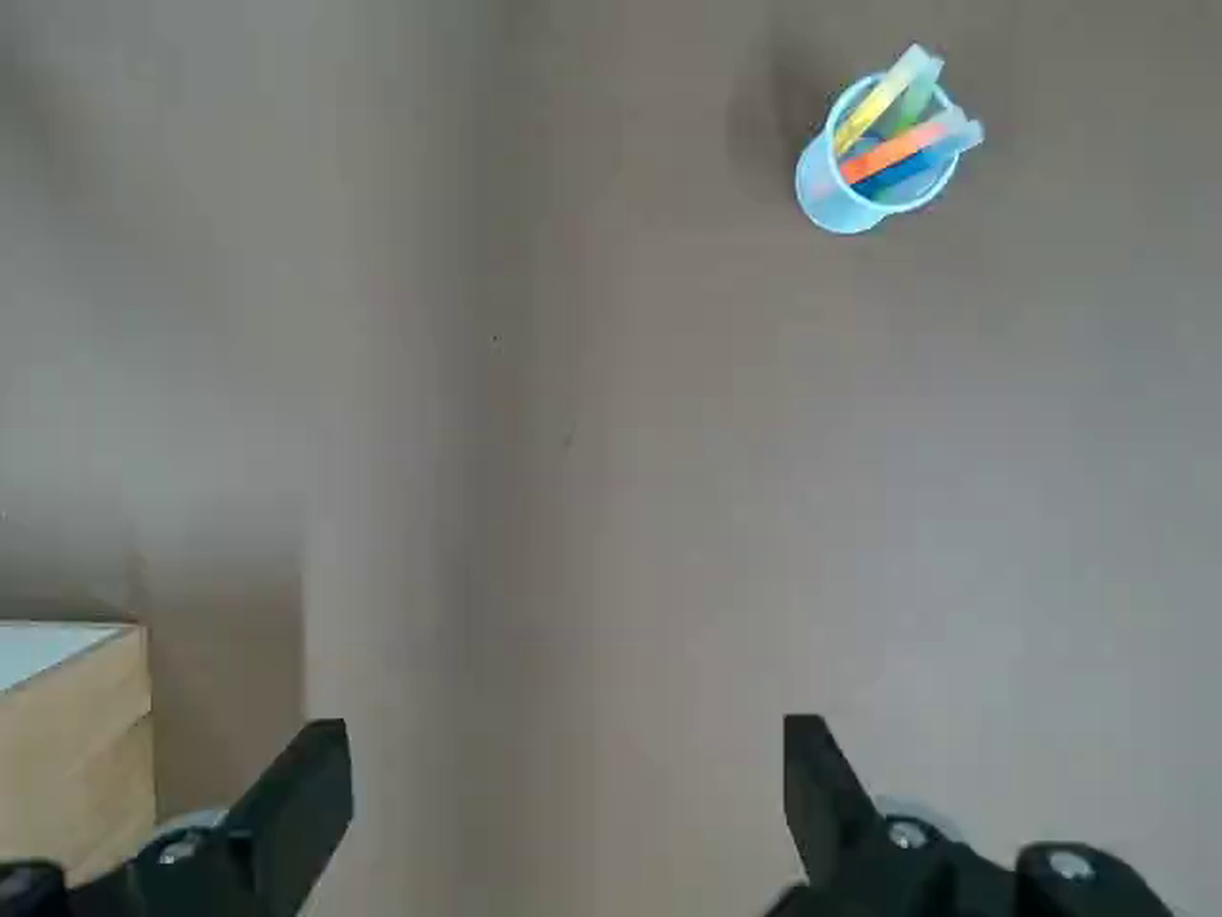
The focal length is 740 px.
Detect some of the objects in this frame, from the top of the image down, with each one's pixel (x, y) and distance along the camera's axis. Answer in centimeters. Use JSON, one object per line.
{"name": "colored marker", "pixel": [915, 60], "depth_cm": 46.2}
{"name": "colored marker", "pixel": [913, 102], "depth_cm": 48.6}
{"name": "colored marker", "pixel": [948, 123], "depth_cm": 47.4}
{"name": "light blue cup", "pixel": [821, 191], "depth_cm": 54.4}
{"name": "wooden box", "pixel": [77, 791], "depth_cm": 55.9}

